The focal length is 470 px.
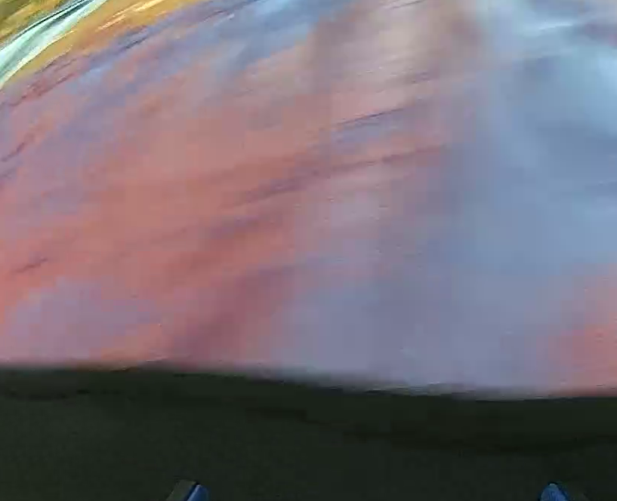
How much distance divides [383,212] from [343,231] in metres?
0.012

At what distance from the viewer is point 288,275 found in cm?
12.7

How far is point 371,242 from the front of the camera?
124 mm

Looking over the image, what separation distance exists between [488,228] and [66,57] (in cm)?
44.8

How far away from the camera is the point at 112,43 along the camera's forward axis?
1.100 feet

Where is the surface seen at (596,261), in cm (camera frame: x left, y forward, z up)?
(-7.0, 10.0, 0.0)

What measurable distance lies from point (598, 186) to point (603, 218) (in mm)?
11

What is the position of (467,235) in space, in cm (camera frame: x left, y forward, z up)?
(-4.0, 11.5, 0.5)

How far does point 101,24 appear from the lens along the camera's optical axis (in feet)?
1.420

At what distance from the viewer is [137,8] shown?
40.2 cm

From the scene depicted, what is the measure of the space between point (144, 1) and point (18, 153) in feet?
0.789

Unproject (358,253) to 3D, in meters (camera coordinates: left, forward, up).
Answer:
(-0.013, 0.123, -0.001)

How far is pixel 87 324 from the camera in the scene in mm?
144

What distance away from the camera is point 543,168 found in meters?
0.119

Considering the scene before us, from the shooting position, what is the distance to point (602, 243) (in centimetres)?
10.2

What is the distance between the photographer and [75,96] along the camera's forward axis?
281 millimetres

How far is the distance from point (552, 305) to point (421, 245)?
37 millimetres

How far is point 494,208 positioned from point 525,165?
0.019 meters
